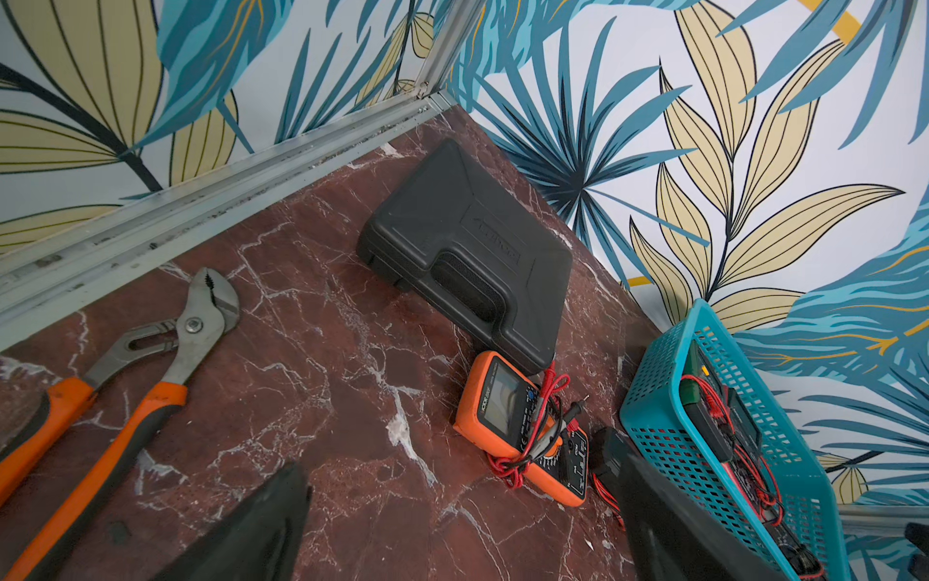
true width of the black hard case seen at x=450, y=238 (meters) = 0.224
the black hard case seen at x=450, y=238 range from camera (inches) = 13.1
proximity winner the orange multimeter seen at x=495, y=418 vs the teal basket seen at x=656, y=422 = orange multimeter
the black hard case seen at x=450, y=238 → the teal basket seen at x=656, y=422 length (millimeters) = 332
